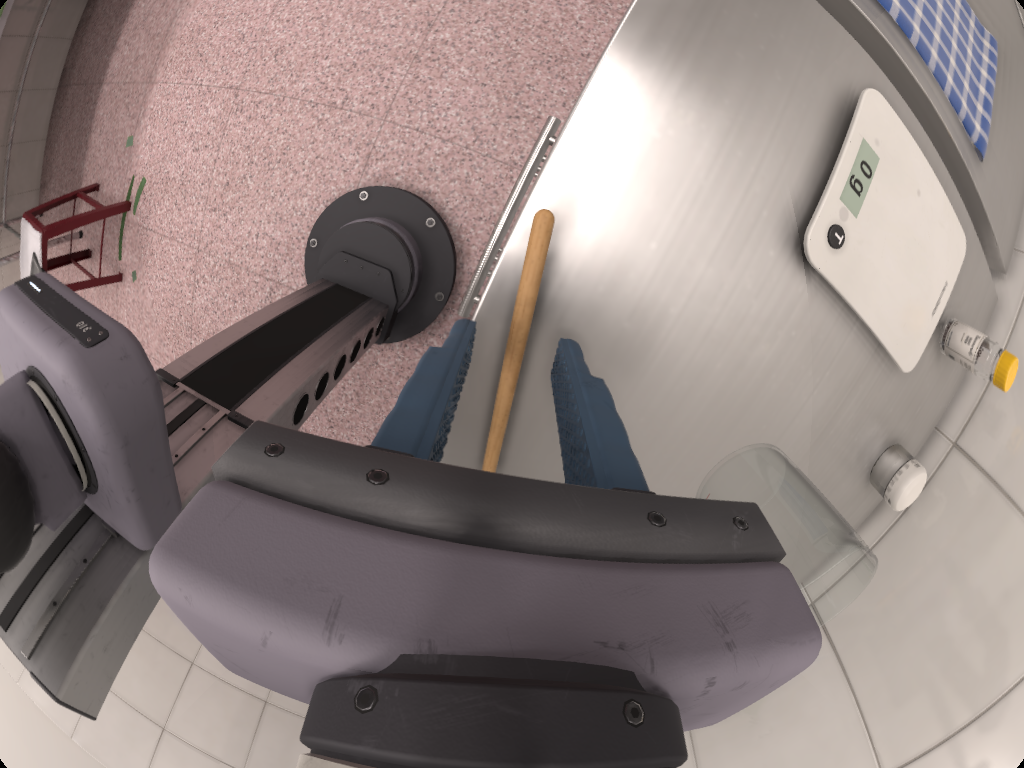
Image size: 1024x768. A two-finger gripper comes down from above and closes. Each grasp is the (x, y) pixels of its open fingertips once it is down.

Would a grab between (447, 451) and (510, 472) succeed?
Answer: No

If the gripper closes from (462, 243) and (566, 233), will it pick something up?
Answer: No

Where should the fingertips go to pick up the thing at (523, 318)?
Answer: [[488, 348], [538, 357]]

